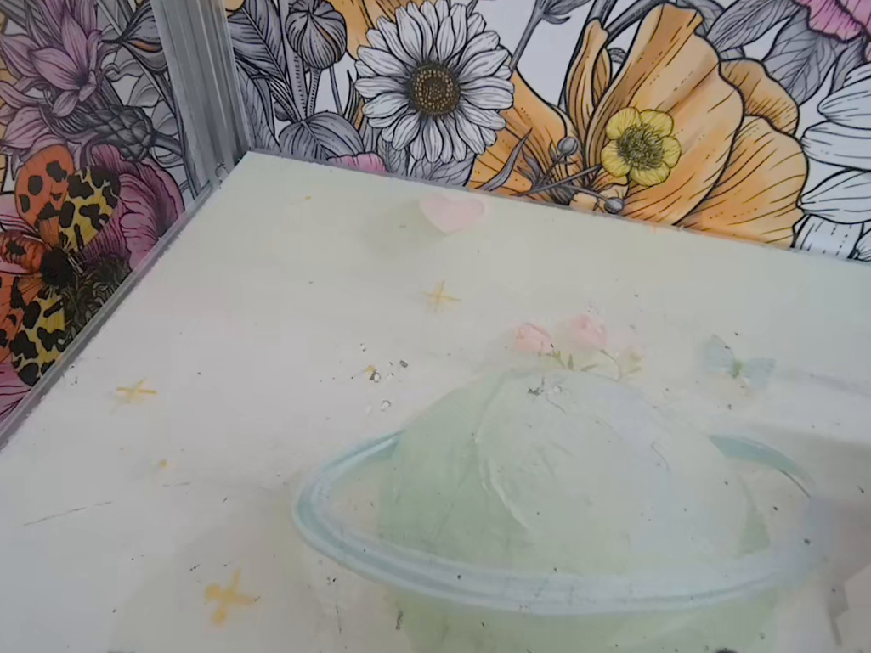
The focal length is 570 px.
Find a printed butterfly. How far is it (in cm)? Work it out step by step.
Position in the image: (26, 310)
Edges: (12, 357), (75, 165)
Apparent span = sqrt((75 - 12)^2 + (357 - 165)^2) = 202 px
Actual span ≈ 12.5 cm
Depth = focal length * actual span / apparent span = 570 * 12.5 / 202 = 35.3 cm
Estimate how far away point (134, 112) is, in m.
0.425
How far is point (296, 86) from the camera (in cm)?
48.2
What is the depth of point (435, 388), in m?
0.339
